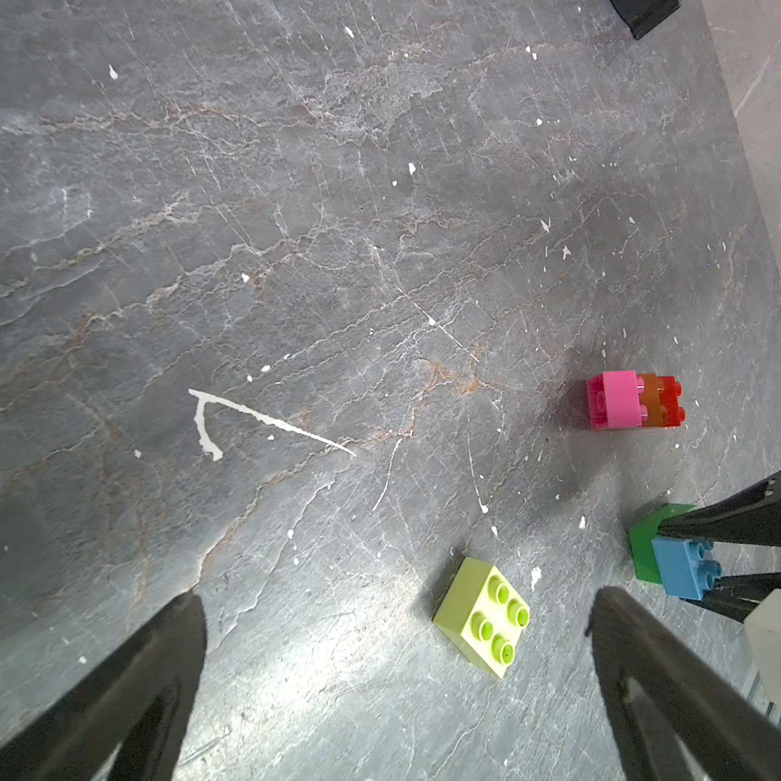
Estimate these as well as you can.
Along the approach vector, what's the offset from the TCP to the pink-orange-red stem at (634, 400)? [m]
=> About 0.162 metres
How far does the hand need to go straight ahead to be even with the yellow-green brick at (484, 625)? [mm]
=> About 59 millimetres
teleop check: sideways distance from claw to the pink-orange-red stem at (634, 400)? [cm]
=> Right by 14.0 centimetres
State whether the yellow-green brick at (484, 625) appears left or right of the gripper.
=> Right
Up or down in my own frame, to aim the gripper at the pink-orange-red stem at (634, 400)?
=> Down
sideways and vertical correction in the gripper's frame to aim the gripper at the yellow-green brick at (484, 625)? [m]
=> Right by 0.037 metres; down by 0.087 metres
